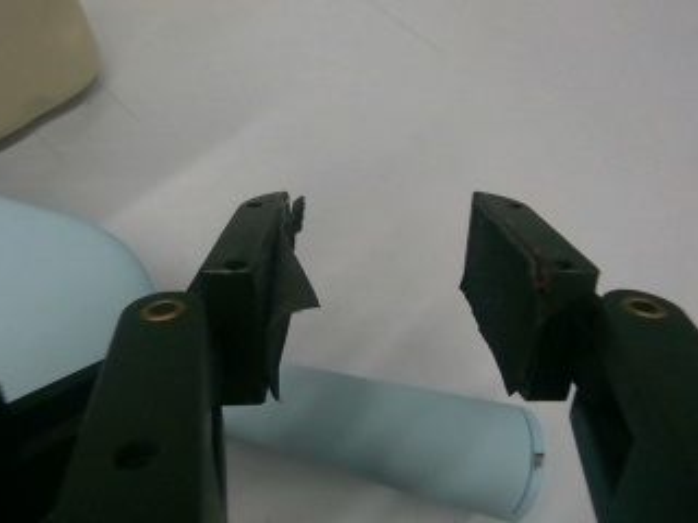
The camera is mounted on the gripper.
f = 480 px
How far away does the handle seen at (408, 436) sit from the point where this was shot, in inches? Around 4.7in.
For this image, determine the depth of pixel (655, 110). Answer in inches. 8.3in.
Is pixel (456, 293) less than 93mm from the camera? no
